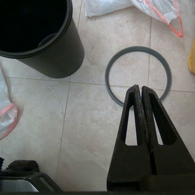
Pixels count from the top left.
does the spot at pixel (4, 103) sit further than 1 m away from the lens
(yes/no) no
If I'm looking through this camera, how far away is the spot at pixel (194, 61)? 0.587 m, roughly.
Estimate the camera's range to the spot at pixel (90, 40). Its depth is about 0.720 m.
what depth is the spot at pixel (79, 184) at 0.631 m or so.
